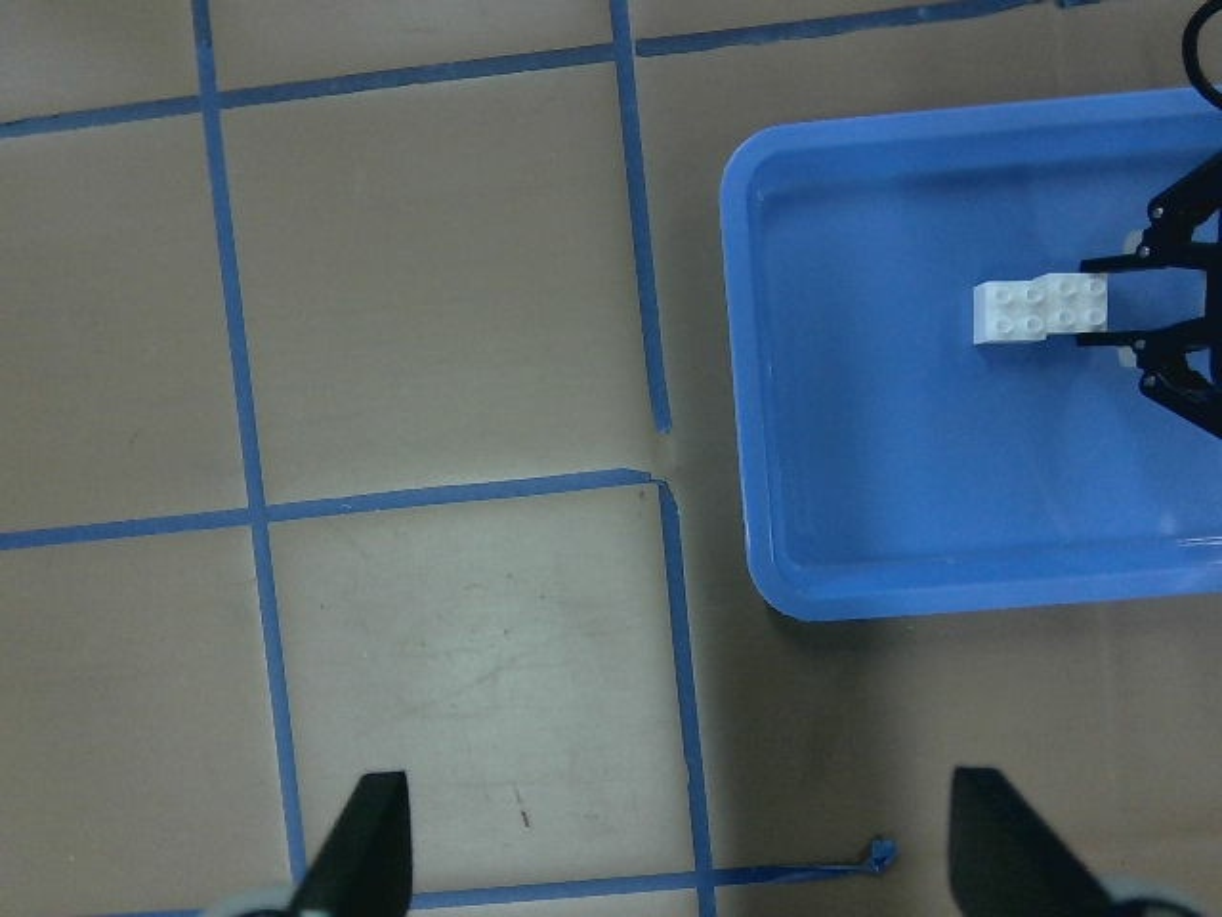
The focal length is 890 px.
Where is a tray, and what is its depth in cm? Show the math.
Pixel: (930, 472)
Opposite edges: (967, 109), (1004, 607)
Apparent span = √((1004 − 967)² + (607 − 109)²) = 499 px
Actual span ≈ 26.1 cm
Distance from the camera = focal length × actual span ÷ apparent span = 890 × 26.1 ÷ 499 = 46.6 cm
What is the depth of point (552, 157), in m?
0.503
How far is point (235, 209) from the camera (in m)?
0.512
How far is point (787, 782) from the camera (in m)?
0.513
